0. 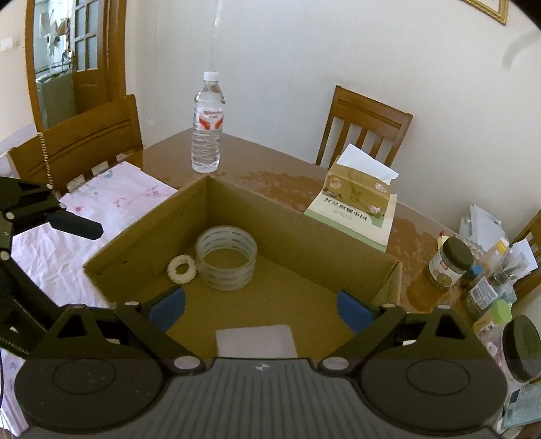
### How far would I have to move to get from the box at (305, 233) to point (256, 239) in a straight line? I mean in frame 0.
around 8.1 centimeters

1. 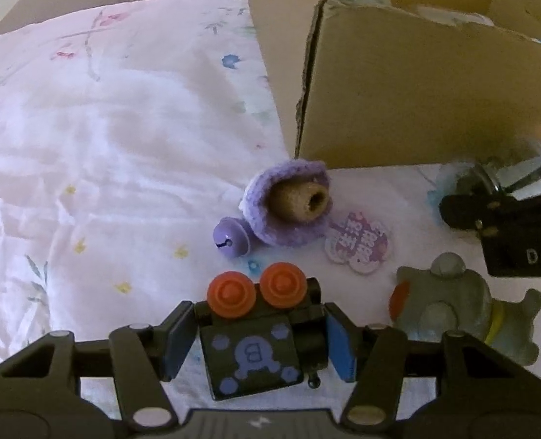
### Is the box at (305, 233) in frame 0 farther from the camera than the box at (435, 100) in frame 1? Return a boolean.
true

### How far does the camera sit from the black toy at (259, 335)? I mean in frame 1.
around 12.9 centimeters

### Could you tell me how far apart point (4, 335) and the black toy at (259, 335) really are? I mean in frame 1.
around 13.3 centimeters

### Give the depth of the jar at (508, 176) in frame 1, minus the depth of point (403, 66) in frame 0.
-62.7 centimeters

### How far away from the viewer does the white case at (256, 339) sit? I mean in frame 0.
around 25.2 centimeters

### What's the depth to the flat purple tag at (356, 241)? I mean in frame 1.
around 18.8 centimeters

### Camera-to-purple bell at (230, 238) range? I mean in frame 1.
around 16.6 centimeters

